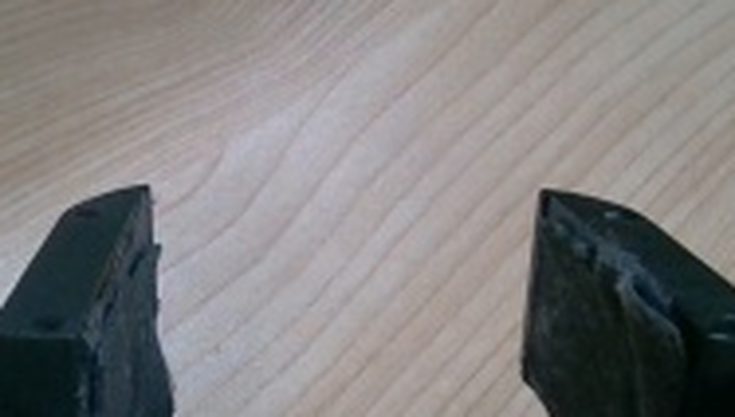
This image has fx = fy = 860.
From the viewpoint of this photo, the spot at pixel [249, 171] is 6.9 in away.
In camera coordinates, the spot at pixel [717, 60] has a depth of 10.0 in.
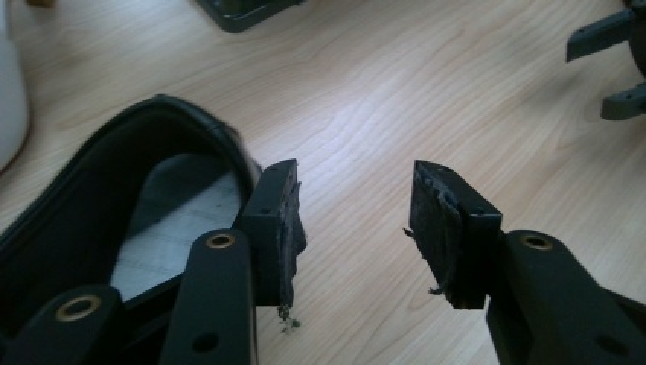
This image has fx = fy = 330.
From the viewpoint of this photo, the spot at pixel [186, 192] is 7.7 in away.
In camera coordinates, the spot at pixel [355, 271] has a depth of 8.2 in.
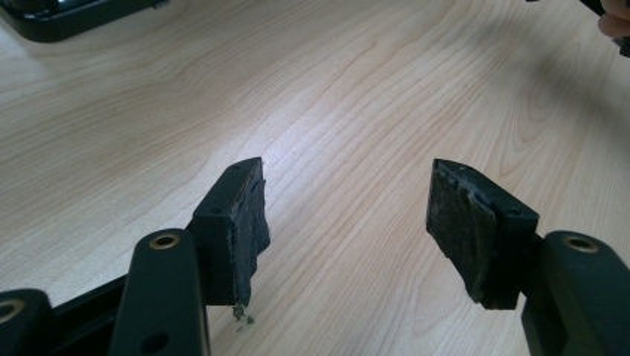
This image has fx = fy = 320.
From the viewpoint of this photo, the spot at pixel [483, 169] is 8.4 in away.
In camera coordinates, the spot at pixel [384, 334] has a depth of 5.8 in.
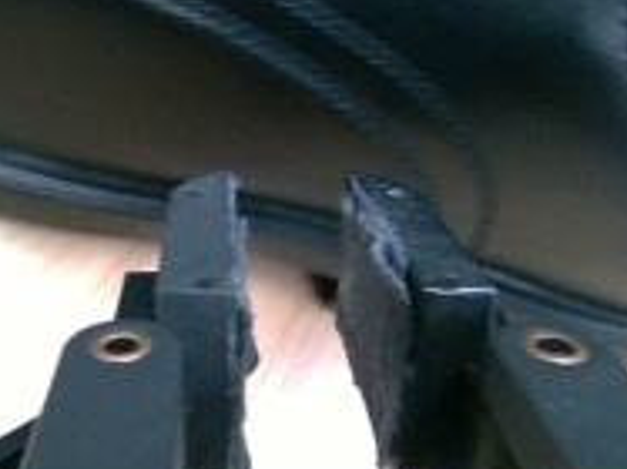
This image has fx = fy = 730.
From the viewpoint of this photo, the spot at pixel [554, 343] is 3.1 in away.
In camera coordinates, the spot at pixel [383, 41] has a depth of 4.3 in.
